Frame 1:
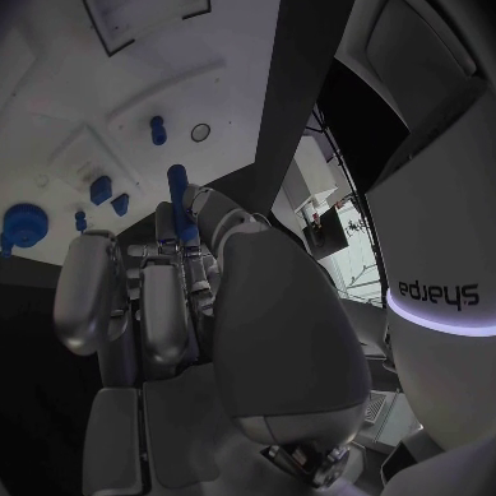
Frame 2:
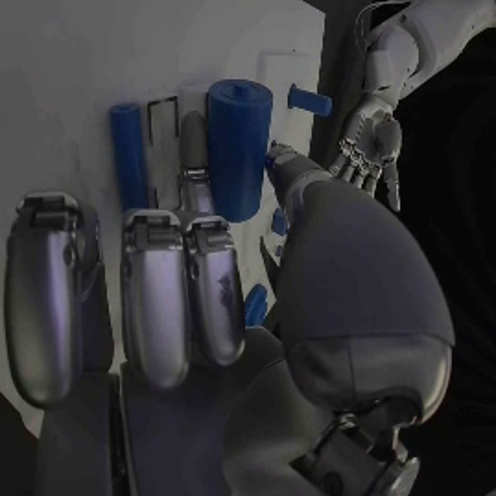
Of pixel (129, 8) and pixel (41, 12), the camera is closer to pixel (41, 12).
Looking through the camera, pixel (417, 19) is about 303 mm away.
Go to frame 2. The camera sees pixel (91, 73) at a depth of 83 mm.
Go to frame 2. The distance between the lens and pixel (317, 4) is 230 mm.
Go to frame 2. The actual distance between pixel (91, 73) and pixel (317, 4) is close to 275 mm.
